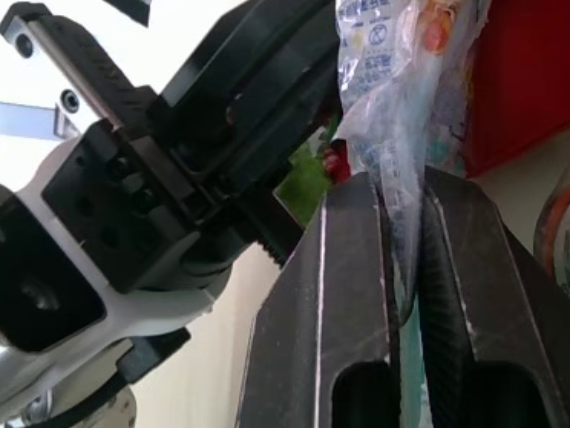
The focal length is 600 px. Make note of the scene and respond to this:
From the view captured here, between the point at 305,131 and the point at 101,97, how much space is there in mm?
53

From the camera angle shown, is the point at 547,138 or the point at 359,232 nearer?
the point at 359,232

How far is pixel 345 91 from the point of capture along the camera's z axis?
93mm

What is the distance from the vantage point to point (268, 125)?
0.440ft

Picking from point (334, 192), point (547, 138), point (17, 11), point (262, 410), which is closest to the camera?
point (262, 410)

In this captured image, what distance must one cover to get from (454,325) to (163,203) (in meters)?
0.090

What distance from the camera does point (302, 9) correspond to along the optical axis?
120 millimetres

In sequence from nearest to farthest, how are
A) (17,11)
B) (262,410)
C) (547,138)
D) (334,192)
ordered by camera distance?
(262,410) < (334,192) < (547,138) < (17,11)

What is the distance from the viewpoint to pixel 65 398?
0.672 feet

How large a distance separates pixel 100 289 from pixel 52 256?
0.50 inches

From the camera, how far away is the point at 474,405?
6.2 cm

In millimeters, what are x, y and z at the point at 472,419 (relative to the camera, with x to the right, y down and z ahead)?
(20, 21, 63)

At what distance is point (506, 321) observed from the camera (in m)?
0.062

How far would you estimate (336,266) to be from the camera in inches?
2.66

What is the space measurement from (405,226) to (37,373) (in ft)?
0.273

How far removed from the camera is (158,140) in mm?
146

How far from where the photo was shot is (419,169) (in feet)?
0.267

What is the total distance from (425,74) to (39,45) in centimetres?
10.9

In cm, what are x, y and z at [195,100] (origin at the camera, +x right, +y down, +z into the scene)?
(-2.1, -2.6, 13.8)

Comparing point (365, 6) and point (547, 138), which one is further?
point (547, 138)

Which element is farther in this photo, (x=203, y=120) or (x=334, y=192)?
(x=203, y=120)

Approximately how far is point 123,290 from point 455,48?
0.304 feet

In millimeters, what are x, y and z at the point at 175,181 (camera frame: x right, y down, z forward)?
(-26, -8, 142)
